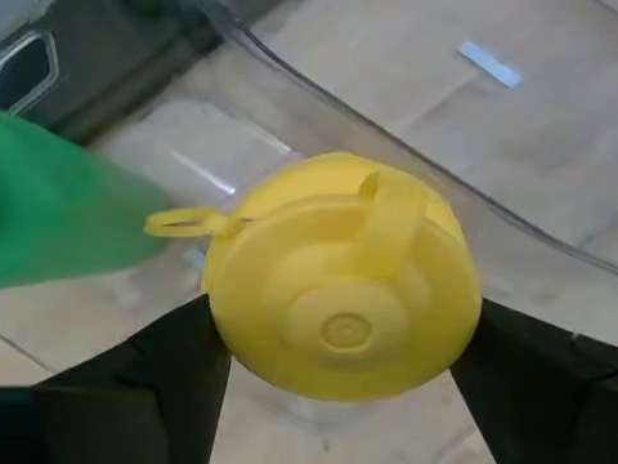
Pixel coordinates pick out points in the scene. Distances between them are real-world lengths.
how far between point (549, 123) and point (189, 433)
10.0 inches.
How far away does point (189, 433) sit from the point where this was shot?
3.0 inches.
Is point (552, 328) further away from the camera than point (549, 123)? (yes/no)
No.
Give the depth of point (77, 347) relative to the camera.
8.4 inches.
